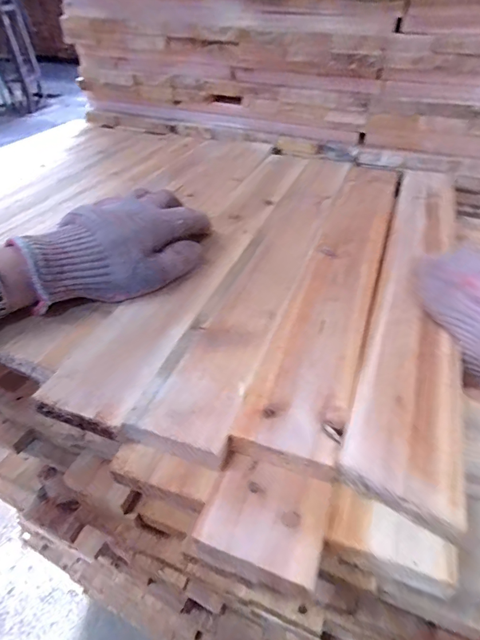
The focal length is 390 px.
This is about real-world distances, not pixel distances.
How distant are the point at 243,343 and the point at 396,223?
0.247m

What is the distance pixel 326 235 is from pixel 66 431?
0.295 m

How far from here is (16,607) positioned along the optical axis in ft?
4.189

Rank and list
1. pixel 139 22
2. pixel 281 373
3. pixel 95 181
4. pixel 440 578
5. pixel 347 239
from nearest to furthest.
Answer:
1. pixel 440 578
2. pixel 281 373
3. pixel 347 239
4. pixel 95 181
5. pixel 139 22

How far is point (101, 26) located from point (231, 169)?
0.315 meters

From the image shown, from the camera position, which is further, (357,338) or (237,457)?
(357,338)

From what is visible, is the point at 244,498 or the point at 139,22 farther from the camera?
the point at 139,22

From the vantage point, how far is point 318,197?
47.6 cm

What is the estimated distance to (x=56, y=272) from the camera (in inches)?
10.84

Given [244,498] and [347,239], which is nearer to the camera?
[244,498]

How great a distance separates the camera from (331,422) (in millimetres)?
225

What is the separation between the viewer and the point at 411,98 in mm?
510

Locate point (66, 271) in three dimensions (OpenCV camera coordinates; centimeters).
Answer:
(-12.4, -3.4, 27.9)

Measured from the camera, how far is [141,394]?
242 mm

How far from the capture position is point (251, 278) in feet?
1.102

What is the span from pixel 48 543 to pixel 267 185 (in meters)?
0.974

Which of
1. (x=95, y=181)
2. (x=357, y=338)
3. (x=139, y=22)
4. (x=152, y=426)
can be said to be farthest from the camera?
(x=139, y=22)

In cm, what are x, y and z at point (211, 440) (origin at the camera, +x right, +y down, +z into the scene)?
(-1.6, 6.7, 21.8)

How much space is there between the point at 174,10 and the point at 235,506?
65.0cm

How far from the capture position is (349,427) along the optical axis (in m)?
0.222

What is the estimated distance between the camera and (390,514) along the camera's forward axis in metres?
0.202

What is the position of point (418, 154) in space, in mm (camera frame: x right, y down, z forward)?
(247, -230, 543)

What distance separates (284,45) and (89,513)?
1.976ft
